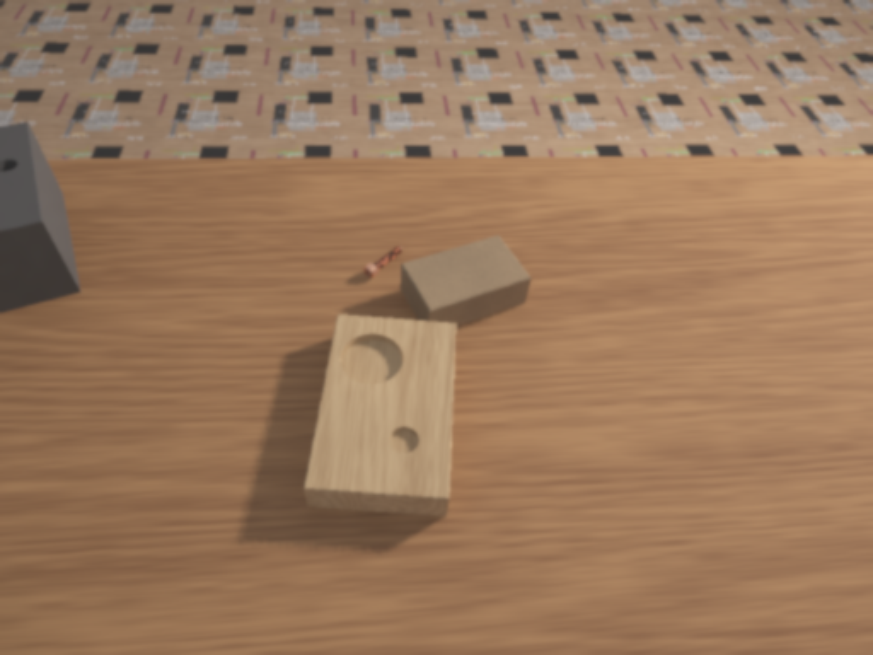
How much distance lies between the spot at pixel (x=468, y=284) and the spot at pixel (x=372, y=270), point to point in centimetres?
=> 6
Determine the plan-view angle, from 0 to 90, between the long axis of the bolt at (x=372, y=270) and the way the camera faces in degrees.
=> 36
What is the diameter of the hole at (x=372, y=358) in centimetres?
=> 3
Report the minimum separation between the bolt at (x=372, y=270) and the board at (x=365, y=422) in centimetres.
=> 4
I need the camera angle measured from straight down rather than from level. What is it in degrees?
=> 39
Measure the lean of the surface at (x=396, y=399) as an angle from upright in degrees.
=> 90
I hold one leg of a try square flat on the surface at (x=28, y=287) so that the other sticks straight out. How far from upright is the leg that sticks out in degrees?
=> 90
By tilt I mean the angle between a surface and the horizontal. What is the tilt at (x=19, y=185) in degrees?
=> 0
